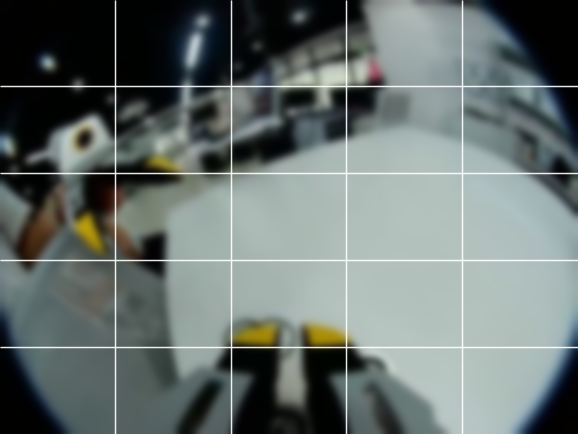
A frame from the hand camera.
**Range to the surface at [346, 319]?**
15.8 centimetres.

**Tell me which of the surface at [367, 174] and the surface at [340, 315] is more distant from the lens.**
The surface at [367, 174].

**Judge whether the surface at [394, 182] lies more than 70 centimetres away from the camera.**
No.

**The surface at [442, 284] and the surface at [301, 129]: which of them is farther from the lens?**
The surface at [301, 129].

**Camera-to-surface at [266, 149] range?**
262.5 centimetres.

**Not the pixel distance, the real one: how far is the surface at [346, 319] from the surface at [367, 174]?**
32.6 centimetres.

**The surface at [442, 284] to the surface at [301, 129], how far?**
218.5 centimetres.

